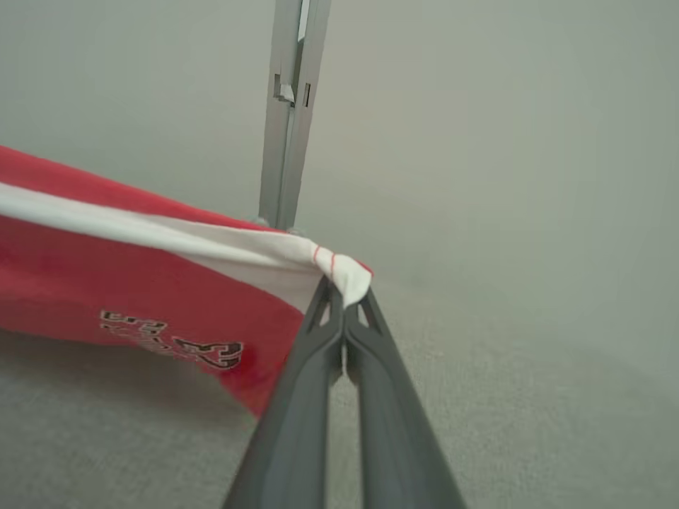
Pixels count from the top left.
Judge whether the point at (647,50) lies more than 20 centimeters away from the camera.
yes

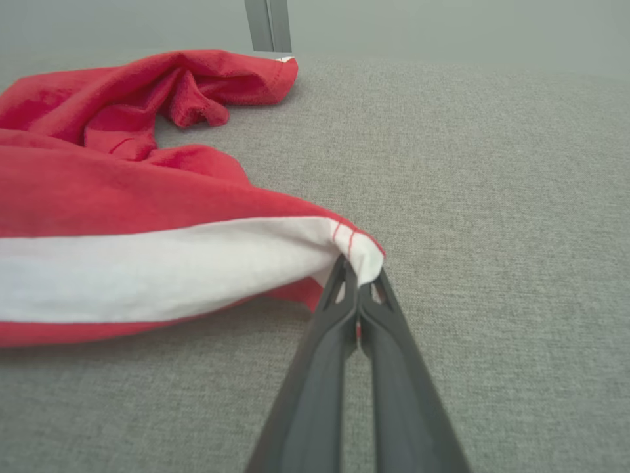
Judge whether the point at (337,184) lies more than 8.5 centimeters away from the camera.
yes

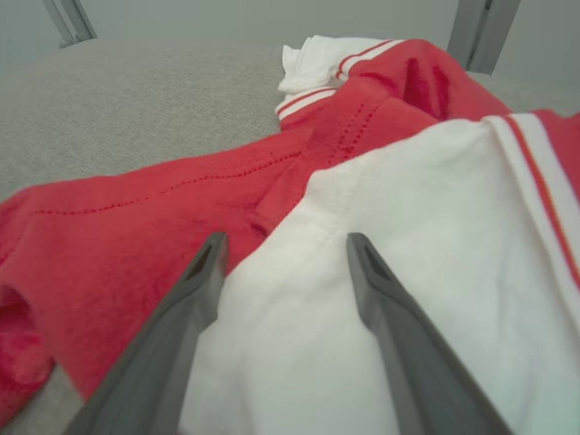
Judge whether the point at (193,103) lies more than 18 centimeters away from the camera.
yes

